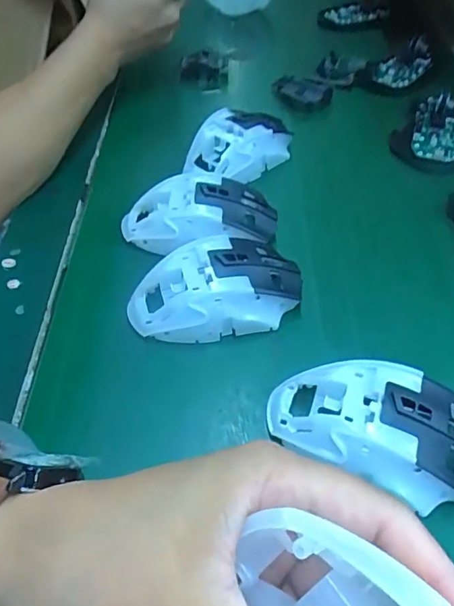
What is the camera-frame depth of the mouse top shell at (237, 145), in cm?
45.2
